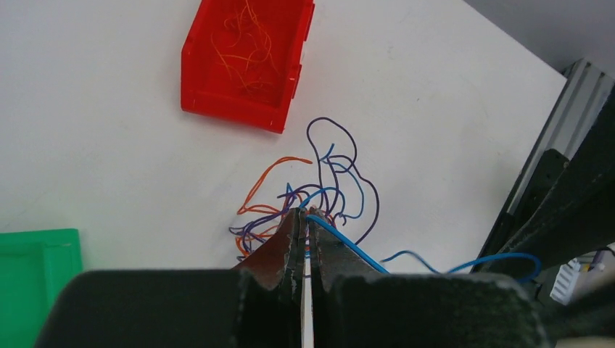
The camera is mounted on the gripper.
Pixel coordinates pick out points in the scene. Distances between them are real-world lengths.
what is distance between pixel x=246, y=242 and pixel x=275, y=197
Reply in plain English. The vector from pixel x=246, y=242 to pixel x=275, y=197 has a length of 6.1cm.
Is it the case that pixel x=465, y=135 lies farther from the camera than pixel x=6, y=225? Answer yes or no. Yes.
Estimate the distance between the camera and pixel x=246, y=242. Reply in plain English. From the lens, pixel x=246, y=242 is about 35.6cm away.
